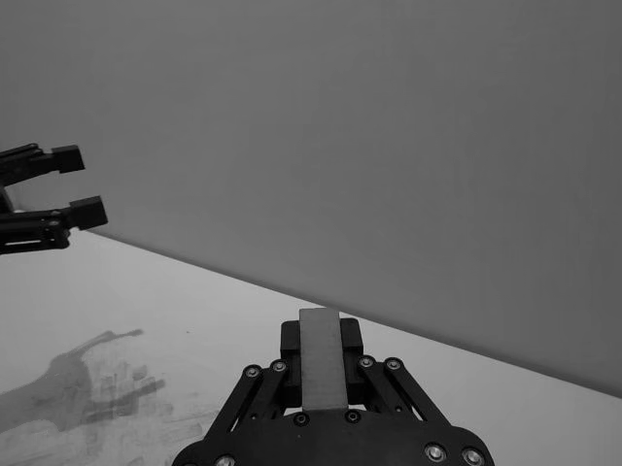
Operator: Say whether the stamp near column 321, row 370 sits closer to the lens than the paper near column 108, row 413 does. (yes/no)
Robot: Yes
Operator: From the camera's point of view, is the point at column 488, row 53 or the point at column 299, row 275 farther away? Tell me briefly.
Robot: The point at column 299, row 275.
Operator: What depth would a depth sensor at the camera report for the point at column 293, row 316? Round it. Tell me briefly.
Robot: 0.43 m or so.
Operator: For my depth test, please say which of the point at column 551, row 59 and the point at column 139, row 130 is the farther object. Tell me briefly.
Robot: The point at column 139, row 130 sits farther back.
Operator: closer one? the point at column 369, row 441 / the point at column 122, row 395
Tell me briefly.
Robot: The point at column 369, row 441.
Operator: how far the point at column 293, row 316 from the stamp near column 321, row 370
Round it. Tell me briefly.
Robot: Best guess: 0.29 m.
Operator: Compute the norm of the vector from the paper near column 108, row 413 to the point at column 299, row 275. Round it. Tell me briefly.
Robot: Estimated: 0.24 m.
